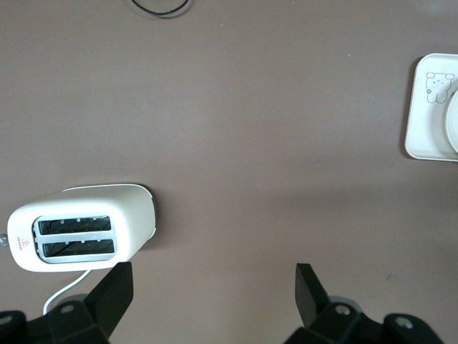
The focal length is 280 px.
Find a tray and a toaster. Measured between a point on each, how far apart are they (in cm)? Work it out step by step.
Tray: at (423, 115), depth ≈ 59.5 cm
Toaster: at (82, 226), depth ≈ 51.0 cm
Gap in the image plane ≈ 72.7 cm
Depth gap = 59.5 - 51.0 = 8.5 cm
Distance = √(gap in the image plane² + depth gap²) = √(72.7² + 8.5²) = 73.2 cm
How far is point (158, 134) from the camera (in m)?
0.615
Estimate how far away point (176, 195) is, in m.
0.632
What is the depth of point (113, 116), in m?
0.611
